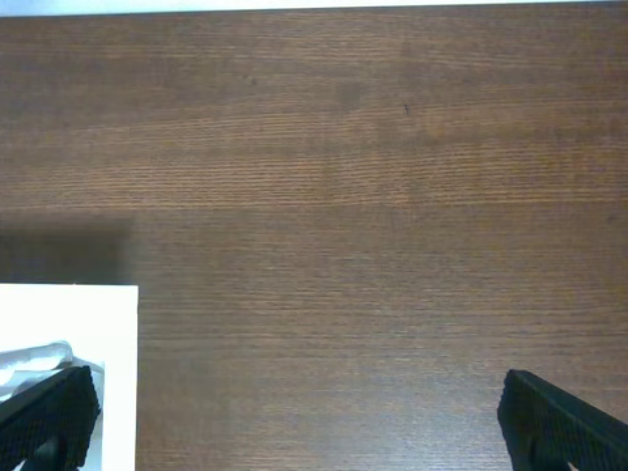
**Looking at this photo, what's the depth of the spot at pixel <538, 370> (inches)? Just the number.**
11.5

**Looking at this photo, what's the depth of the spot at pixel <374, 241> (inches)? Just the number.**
11.8

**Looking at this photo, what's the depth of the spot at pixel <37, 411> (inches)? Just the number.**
2.8

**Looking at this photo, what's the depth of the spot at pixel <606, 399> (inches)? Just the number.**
11.4

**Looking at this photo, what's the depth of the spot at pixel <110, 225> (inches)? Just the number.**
11.6

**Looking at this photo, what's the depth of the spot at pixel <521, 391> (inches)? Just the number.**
3.5

